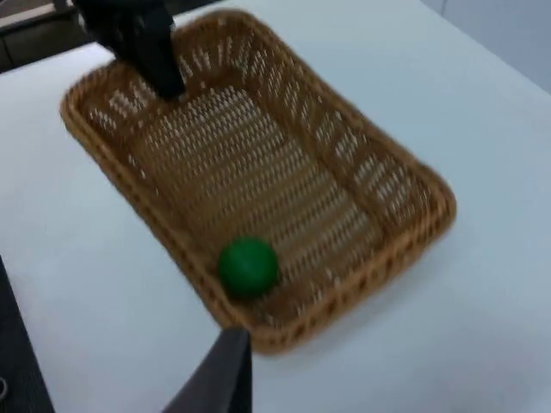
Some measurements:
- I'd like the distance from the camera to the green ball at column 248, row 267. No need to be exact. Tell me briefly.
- 46 centimetres or so.
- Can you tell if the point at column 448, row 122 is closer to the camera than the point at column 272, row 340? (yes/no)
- No.
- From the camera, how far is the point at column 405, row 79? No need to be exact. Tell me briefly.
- Depth: 73 centimetres.
